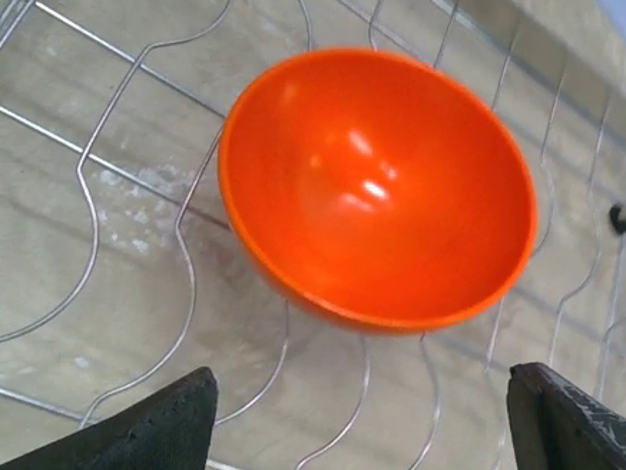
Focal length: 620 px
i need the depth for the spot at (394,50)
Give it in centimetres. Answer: 35.4 cm.
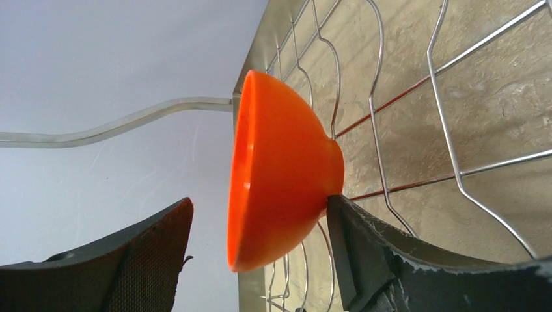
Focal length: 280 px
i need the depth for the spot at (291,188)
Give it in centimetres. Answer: 11.8 cm.
